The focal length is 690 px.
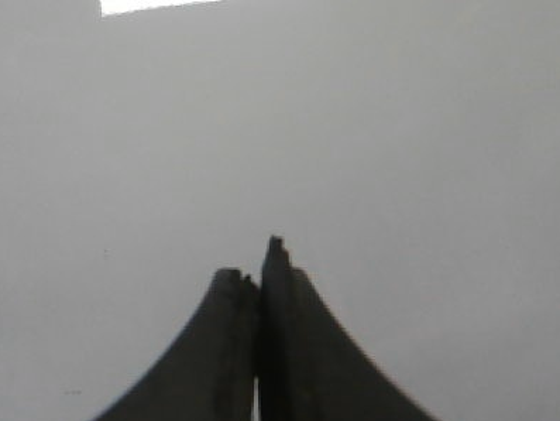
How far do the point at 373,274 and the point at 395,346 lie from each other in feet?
0.15

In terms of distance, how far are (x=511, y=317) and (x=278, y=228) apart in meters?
0.16

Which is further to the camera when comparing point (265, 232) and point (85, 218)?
point (265, 232)

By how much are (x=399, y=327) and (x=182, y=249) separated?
0.14 m

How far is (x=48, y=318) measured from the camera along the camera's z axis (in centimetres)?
34.1

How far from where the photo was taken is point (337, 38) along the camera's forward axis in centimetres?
35.5

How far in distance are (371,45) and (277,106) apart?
6.0cm

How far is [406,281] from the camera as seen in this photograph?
39.7 centimetres

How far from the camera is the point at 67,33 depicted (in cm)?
31.6

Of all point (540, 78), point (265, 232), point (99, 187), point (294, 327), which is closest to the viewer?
point (294, 327)

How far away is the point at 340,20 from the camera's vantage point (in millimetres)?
353

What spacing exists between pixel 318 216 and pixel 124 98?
0.392ft

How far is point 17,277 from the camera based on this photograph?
13.10 inches

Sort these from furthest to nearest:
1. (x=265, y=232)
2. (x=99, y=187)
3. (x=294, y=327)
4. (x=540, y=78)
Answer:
(x=540, y=78) > (x=265, y=232) > (x=99, y=187) > (x=294, y=327)

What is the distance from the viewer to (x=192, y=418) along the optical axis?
7.4 centimetres

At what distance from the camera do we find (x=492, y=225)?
0.41 meters

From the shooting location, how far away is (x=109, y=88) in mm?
326

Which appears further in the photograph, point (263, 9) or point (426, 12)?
point (426, 12)

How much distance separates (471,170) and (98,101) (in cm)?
20.9

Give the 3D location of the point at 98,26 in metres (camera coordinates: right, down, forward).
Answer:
(-0.086, -0.087, 0.319)

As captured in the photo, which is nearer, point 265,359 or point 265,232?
point 265,359

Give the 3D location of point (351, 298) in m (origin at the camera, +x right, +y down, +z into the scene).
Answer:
(0.040, 0.049, 0.389)

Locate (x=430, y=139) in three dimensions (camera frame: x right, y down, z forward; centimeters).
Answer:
(8.3, -3.9, 38.3)
